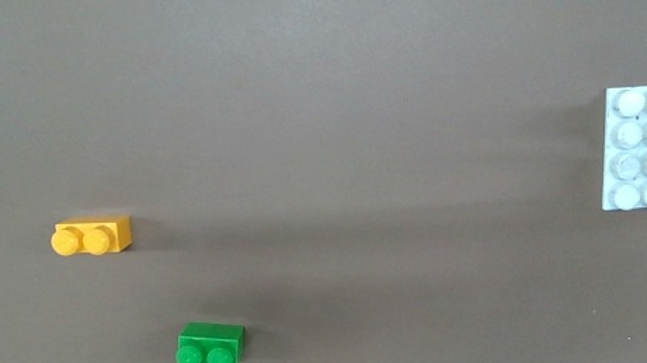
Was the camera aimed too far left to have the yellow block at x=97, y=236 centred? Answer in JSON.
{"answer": "no"}

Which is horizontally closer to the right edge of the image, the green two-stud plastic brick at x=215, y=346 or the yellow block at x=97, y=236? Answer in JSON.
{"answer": "the green two-stud plastic brick"}

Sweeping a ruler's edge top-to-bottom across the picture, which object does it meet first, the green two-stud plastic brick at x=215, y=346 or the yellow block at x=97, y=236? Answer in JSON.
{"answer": "the yellow block"}

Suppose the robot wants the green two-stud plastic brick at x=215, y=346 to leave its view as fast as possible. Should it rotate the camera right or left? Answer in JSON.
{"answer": "right"}

